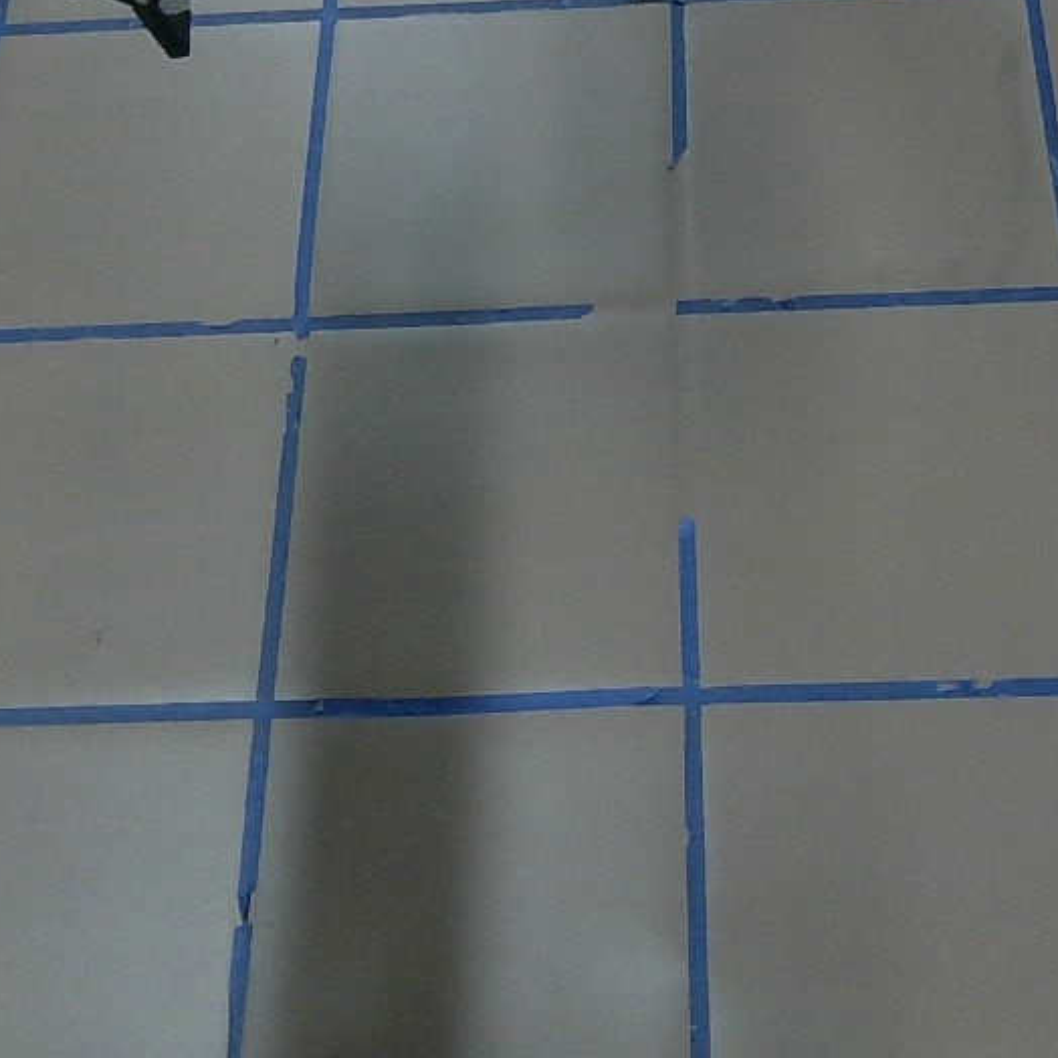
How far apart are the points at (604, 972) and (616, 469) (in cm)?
27.3
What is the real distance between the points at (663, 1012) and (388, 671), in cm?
23.3
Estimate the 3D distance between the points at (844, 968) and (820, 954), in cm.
1.4
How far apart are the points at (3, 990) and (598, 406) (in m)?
0.447
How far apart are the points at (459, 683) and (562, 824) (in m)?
0.097
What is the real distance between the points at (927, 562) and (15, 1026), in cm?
54.6
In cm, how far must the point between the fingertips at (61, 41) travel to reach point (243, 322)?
37.5
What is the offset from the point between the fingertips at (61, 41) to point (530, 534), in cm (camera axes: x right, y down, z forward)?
15.5, 23.0, 28.7
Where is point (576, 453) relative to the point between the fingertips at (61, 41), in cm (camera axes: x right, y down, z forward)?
18.1, 18.5, 30.6
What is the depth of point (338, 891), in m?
0.750
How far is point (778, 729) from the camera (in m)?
0.775
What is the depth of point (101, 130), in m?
0.960
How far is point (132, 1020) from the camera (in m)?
0.732
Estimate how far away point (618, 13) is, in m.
0.981
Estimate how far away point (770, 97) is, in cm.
94.6
